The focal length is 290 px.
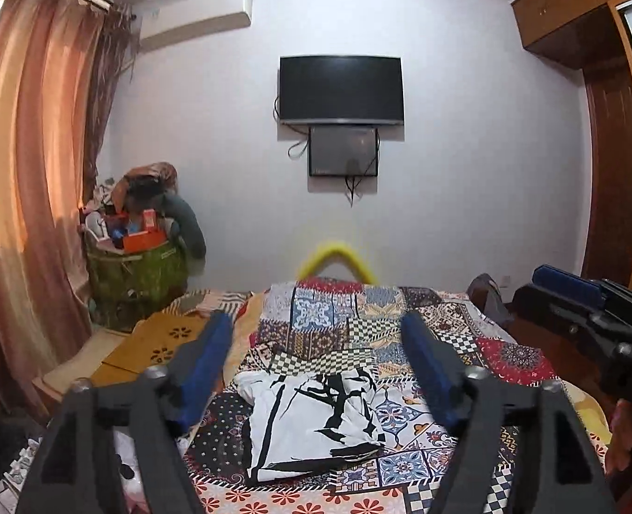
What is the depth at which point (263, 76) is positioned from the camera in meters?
1.492

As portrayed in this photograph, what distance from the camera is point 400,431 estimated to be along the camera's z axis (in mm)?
394

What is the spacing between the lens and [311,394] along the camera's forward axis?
500 mm

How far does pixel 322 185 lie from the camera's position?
1.669m

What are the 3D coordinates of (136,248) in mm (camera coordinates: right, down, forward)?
(-989, -36, 1357)

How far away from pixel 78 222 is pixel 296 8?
197.2 centimetres

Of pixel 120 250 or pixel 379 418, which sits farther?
pixel 120 250

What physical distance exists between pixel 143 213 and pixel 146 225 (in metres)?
0.074

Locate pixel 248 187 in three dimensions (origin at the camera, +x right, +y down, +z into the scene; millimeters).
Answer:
(-414, -426, 1689)

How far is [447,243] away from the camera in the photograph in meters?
1.730

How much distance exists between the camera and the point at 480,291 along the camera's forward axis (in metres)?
1.141

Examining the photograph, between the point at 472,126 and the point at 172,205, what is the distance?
76.61 inches

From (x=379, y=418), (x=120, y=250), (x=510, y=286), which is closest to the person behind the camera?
(x=379, y=418)

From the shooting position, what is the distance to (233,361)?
2.321 ft

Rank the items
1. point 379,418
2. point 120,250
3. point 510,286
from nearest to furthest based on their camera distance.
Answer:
point 379,418
point 120,250
point 510,286

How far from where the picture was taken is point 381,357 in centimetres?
64.8

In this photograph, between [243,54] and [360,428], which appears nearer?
[360,428]

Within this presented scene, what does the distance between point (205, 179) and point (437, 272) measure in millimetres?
1638

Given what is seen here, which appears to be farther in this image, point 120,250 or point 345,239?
point 345,239

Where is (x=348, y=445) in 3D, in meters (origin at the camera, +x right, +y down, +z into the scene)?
(0.048, 0.282, 0.360)

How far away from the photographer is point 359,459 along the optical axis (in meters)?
0.335

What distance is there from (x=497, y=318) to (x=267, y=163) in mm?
1683

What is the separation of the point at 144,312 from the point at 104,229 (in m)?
0.584
